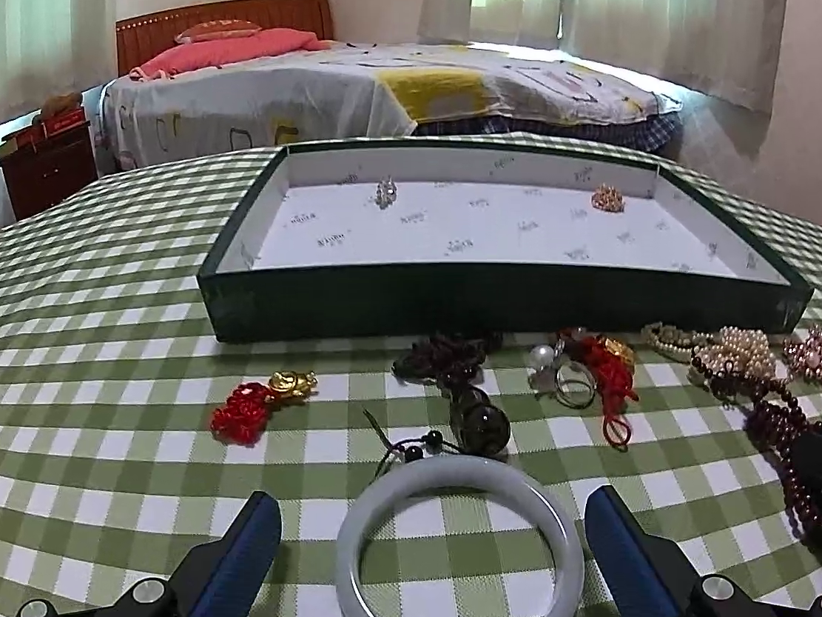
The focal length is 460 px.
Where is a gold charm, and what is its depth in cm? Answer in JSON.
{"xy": [289, 384], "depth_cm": 16.5}
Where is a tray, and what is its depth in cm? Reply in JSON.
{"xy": [491, 237], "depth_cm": 27.3}
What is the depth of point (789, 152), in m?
1.137
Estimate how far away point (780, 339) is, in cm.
22.0
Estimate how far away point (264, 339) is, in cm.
19.0
